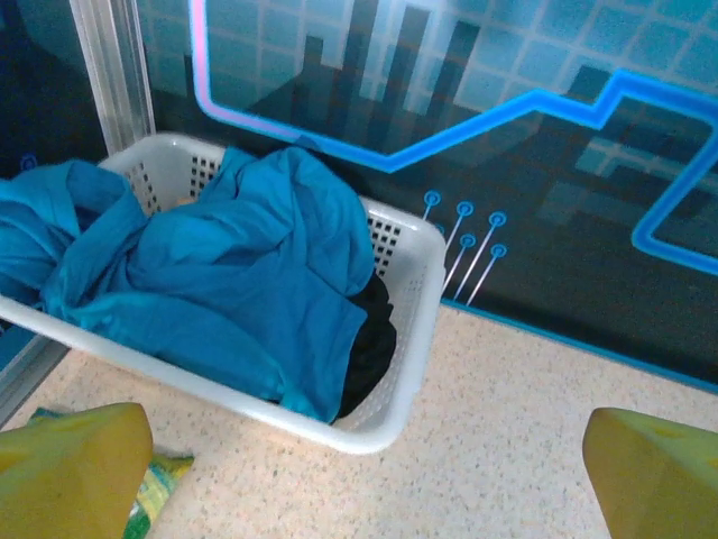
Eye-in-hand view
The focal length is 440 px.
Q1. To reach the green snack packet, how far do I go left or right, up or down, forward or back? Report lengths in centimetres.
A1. left: 15.4; down: 21.8; forward: 15.7

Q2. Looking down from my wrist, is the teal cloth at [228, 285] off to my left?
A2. yes

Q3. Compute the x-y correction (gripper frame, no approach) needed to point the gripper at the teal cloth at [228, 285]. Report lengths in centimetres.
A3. left: 11.6; down: 10.7

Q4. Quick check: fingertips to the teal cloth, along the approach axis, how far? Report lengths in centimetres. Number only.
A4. 25.3

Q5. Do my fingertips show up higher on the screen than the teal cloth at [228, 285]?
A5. no

